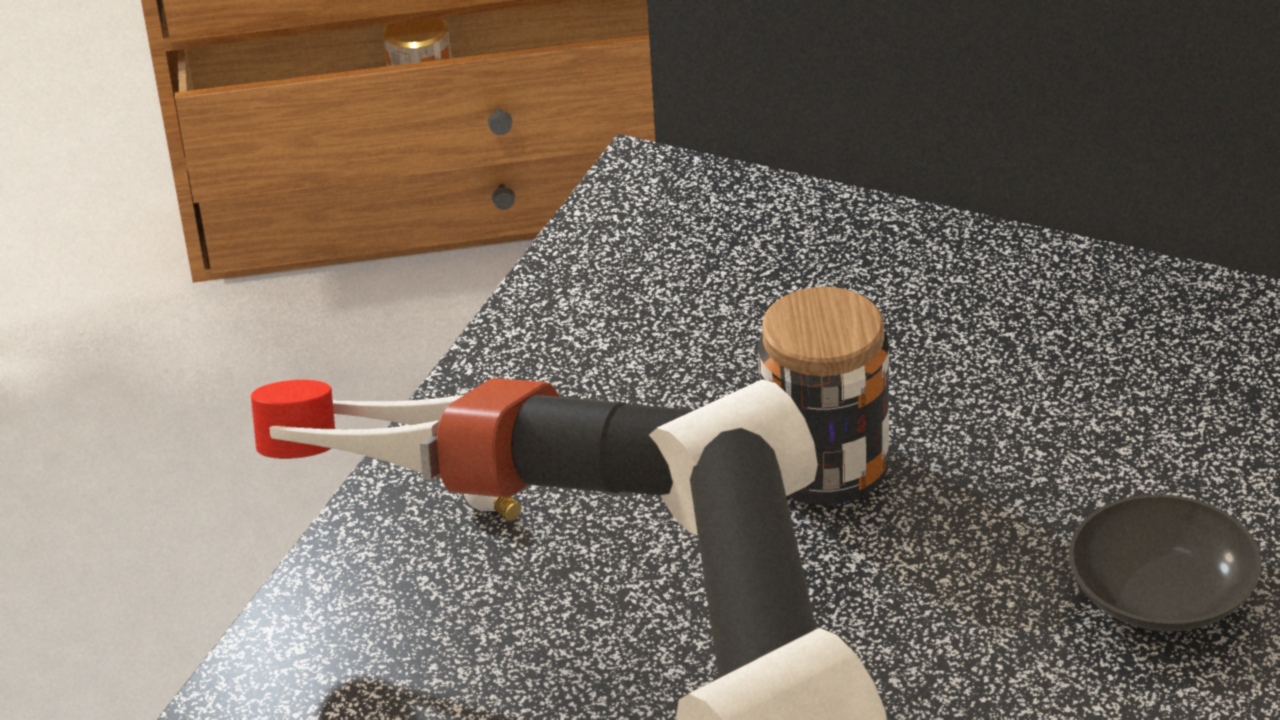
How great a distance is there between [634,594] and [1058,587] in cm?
27.2

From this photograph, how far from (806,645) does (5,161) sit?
250.0 cm

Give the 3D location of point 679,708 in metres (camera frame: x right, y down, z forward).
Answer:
(0.018, 0.163, 1.392)

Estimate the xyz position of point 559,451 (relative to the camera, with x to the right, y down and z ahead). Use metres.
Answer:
(-0.047, 0.054, 1.755)

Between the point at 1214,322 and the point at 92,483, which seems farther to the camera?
the point at 92,483

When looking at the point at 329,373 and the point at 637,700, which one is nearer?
the point at 637,700

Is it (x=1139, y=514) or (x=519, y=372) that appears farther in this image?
(x=519, y=372)

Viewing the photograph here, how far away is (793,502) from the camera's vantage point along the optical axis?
77.93 inches

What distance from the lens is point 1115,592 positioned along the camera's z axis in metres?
1.891

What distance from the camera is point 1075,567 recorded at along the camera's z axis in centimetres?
187.4

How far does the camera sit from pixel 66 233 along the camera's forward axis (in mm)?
3576

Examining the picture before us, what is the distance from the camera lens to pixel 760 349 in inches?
76.18

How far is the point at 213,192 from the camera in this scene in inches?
129.92

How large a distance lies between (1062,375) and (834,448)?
21.8 cm

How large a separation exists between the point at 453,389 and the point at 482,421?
334mm

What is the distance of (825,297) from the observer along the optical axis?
6.379 ft

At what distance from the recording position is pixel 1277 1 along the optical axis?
2106mm

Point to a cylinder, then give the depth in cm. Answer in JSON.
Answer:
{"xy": [293, 413], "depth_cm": 183.6}
